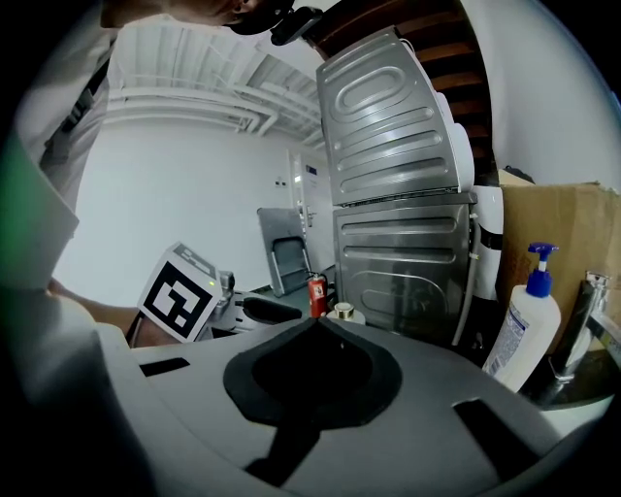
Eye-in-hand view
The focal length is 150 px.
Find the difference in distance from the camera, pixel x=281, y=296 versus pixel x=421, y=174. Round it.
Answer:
1.4 m
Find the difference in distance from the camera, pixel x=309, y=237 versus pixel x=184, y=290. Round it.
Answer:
2.2 m
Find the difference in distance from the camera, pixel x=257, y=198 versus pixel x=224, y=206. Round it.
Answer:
0.3 m
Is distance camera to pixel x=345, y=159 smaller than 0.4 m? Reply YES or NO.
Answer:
NO
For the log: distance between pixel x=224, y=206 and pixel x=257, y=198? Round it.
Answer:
0.4 m
